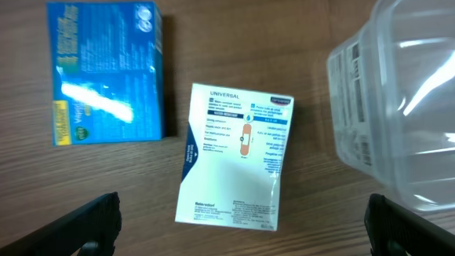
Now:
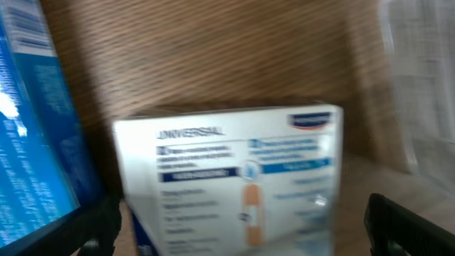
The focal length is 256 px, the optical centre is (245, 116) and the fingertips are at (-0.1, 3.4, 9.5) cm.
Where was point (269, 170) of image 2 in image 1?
[257, 119]
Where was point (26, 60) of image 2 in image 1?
[157, 52]
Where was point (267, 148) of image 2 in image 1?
[259, 109]
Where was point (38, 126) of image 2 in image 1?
[155, 82]
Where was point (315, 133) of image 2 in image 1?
[282, 107]
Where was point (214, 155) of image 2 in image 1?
[234, 107]
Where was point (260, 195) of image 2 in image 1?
[251, 130]
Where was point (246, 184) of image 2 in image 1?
[246, 123]
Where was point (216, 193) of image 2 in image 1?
[231, 124]
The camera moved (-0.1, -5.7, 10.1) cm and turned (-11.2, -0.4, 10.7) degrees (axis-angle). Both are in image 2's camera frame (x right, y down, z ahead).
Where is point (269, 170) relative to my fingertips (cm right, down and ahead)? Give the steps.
In image 1: (257, 119)
Lens distortion: small
With the camera's turn undone = (257, 119) rotated by (11.2, 0.4, -10.7) degrees = (255, 66)
Shift in y = 66 - 170 = -104 px
Pixels from centre = 66 - 116 = -50 px
Depth = (focal length * move down - pixels from centre * move ahead) / shift = (256 * (-5.7) - (-50) * 10.1) / (-104) = (-1459.2 - (-505)) / (-104) = -954.2 / (-104) = 9.2 cm
Right of the camera = (x - centre x) * depth / focal length = (269 - 245) * 9.2 / 256 = 0.9 cm
Down from the camera = (y - centre y) * depth / focal length = (170 - 116) * 9.2 / 256 = 1.9 cm
From the fingertips = (right, down, depth) - fingertips = (0.9, 1.9, 9.2) - (-0.1, 3.4, 9.5) = (1.0, -1.5, -0.3) cm
Between the fingers? maybe
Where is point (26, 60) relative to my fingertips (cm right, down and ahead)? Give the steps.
In image 1: (157, 52)
Lens distortion: small
With the camera's turn undone = (157, 52) rotated by (11.2, 0.4, -10.7) degrees = (138, 15)
Shift in x = 138 - 26 = 112 px
Pixels from centre = 138 - 245 = -107 px
Depth = (focal length * move right - pixels from centre * move ahead) / shift = (256 * (-0.1) - (-107) * 10.1) / 112 = (-25.6 - (-1080.7)) / 112 = 1055.1 / 112 = 9.4 cm
Right of the camera = (x - centre x) * depth / focal length = (26 - 245) * 9.4 / 256 = -8.0 cm
Down from the camera = (y - centre y) * depth / focal length = (60 - 116) * 9.4 / 256 = -2.1 cm
From the fingertips = (right, down, depth) - fingertips = (-8.0, -2.1, 9.4) - (-0.1, 3.4, 9.5) = (-7.9, -5.5, -0.1) cm
Between the fingers? no
